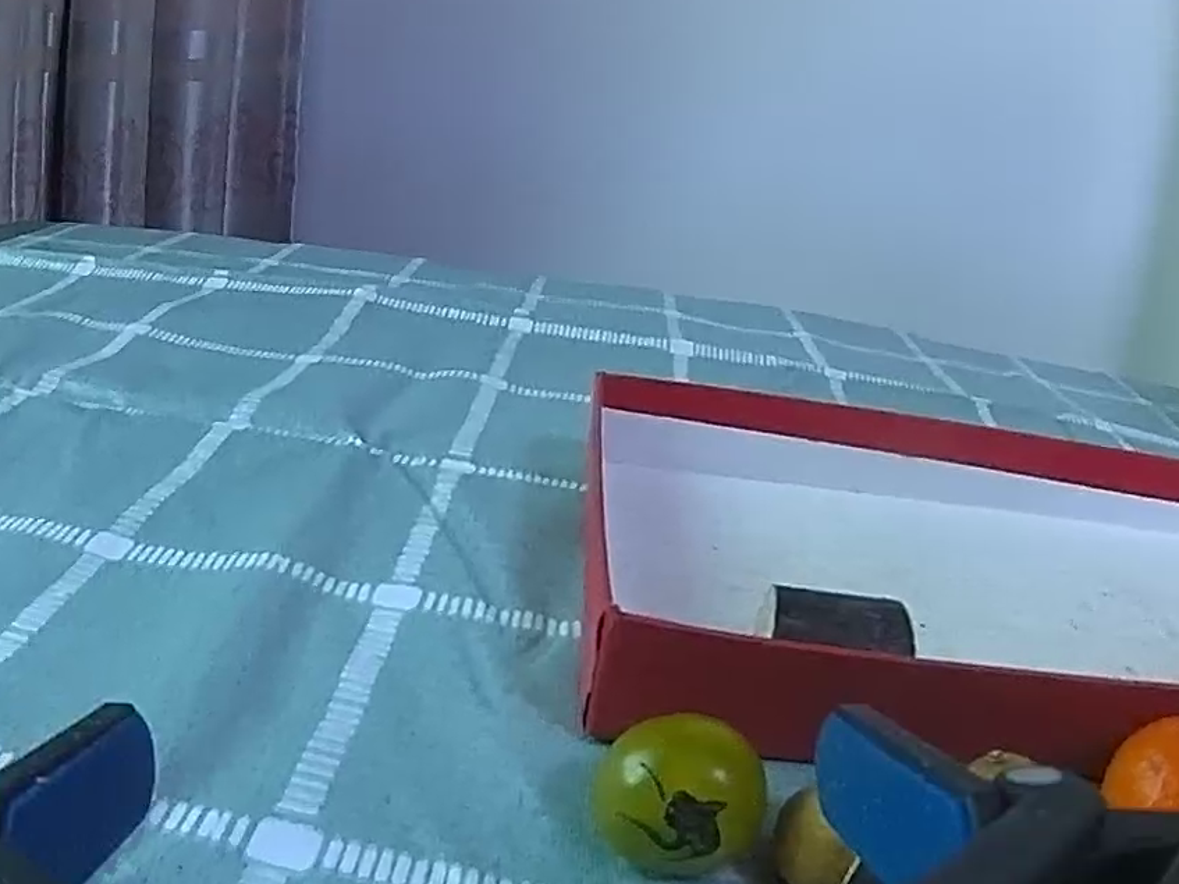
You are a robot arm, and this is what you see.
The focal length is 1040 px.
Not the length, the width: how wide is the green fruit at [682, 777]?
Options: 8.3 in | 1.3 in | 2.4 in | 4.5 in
1.3 in
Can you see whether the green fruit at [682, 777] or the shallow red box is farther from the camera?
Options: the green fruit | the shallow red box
the shallow red box
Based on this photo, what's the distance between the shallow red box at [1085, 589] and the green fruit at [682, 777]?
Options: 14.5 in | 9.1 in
9.1 in
